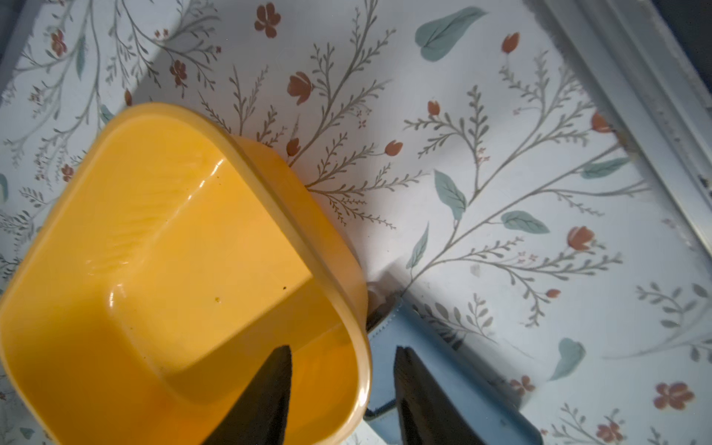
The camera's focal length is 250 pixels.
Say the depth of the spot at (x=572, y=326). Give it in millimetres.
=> 140
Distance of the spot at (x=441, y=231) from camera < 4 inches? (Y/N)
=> N
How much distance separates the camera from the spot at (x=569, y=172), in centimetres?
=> 12.8
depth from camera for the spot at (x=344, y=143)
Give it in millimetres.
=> 153
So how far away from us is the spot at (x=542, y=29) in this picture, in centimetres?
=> 11.9
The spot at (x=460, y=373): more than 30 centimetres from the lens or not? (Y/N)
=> N
